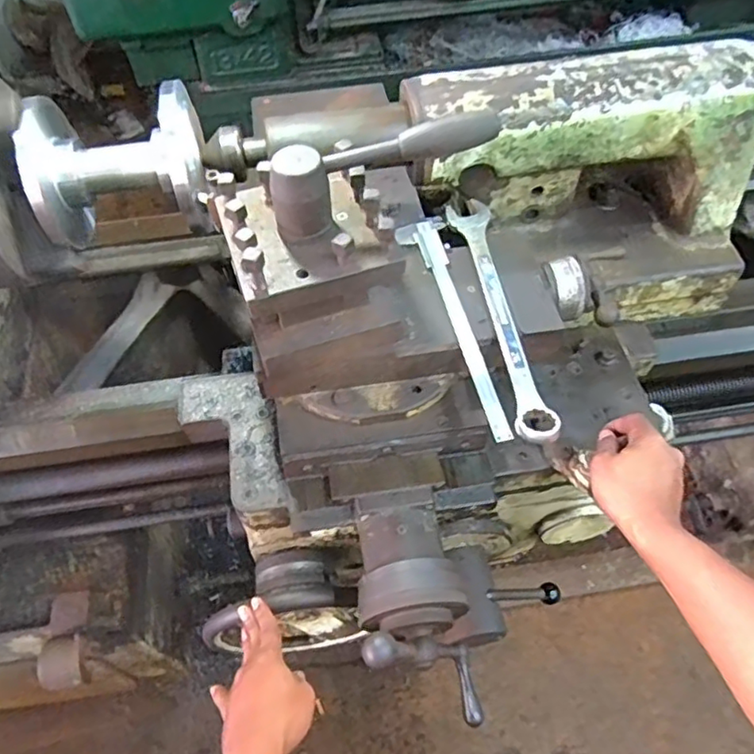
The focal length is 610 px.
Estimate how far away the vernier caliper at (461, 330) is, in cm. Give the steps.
Edges: (407, 225), (513, 438)
Real size across the line of sight ≈ 24.2 cm
Size in pixels = √((513 - 407)² + (438 - 225)²) = 238 px
Depth = focal length × real size / size in pixels = 610 × 24.2 / 238 = 62.0 cm
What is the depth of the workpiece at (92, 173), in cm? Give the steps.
Edges: (16, 165), (205, 143)
Real size across the line of sight ≈ 20.7 cm
Size in pixels = √((205 - 16)² + (165 - 143)²) = 190 px
Depth = focal length × real size / size in pixels = 610 × 20.7 / 190 = 66.5 cm
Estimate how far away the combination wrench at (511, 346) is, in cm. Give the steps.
Edges: (468, 200), (546, 442)
Real size across the line of sight ≈ 25.7 cm
Size in pixels = √((546 - 468)² + (442 - 200)²) = 254 px
Depth = focal length × real size / size in pixels = 610 × 25.7 / 254 = 61.7 cm
